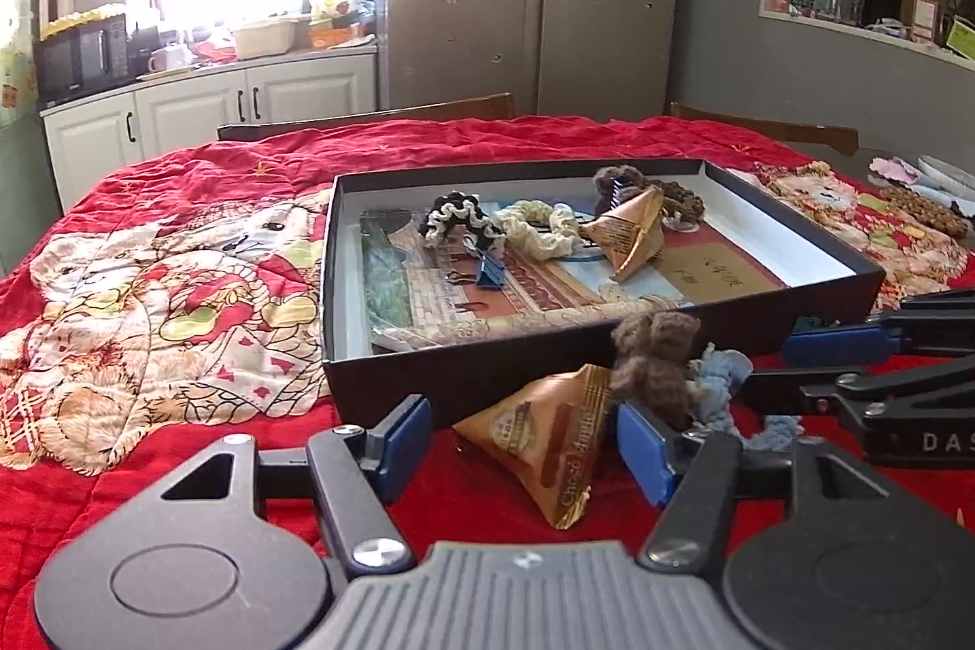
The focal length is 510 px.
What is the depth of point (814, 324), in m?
0.247
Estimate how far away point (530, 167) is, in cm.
39.0
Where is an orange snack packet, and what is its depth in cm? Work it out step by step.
Position in the image: (544, 434)
Opposite edges: (514, 474), (610, 378)
Apparent size = √((610 − 514)² + (474 − 378)²) = 136 px
Physical size ≈ 4.8 cm
Depth = focal length × physical size ÷ apparent size = 510 × 4.8 ÷ 136 = 18.0 cm
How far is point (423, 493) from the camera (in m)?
0.174
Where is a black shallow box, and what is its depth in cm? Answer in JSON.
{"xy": [457, 369], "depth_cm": 18.9}
